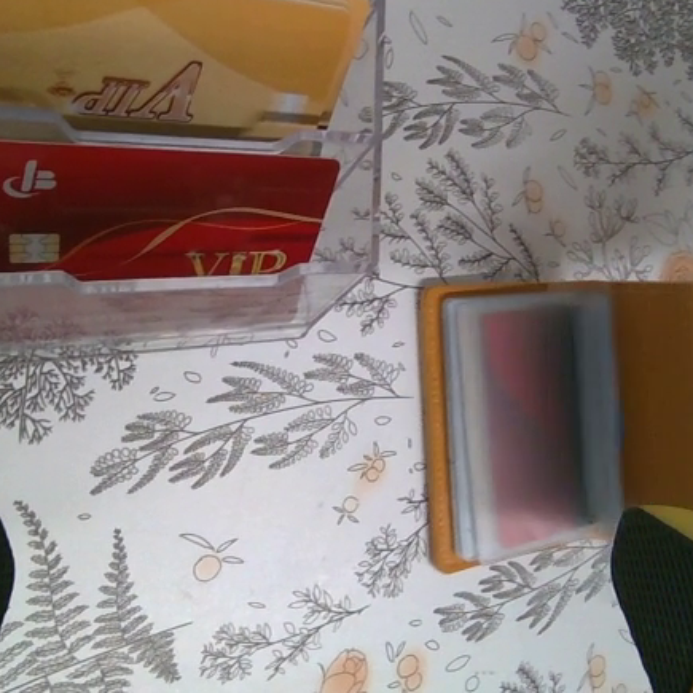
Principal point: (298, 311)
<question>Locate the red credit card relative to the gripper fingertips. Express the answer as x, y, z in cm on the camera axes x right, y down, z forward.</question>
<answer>(-4.8, -5.7, 4.9)</answer>
